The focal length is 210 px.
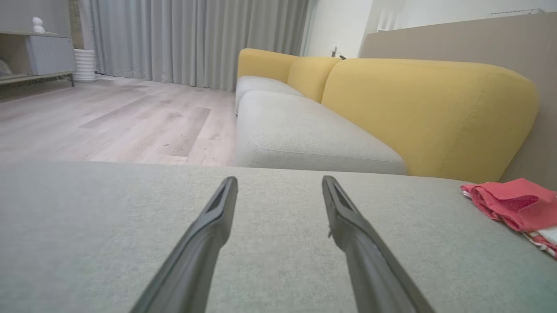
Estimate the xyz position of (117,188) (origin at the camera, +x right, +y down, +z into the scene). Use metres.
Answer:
(-0.209, 0.031, 0.272)

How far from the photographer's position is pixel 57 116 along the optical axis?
1.364 meters

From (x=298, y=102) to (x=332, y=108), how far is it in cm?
30.8

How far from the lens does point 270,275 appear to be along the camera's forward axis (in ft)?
0.610

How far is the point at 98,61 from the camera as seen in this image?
289.5cm

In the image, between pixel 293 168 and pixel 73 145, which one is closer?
pixel 293 168

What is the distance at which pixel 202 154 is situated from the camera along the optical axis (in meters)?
1.216

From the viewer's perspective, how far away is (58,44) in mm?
1818

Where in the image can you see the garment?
(515,206)

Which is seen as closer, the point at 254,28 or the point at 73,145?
the point at 73,145

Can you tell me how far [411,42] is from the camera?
1.173 meters

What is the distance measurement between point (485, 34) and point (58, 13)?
3.573 m

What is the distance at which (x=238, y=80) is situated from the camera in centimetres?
238.8

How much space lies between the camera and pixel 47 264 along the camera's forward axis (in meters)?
0.163

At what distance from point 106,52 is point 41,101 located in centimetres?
178.7

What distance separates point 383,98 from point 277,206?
85.5 cm

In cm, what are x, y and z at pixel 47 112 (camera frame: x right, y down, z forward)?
(-160.5, -37.0, 139.3)

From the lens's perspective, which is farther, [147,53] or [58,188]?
[147,53]
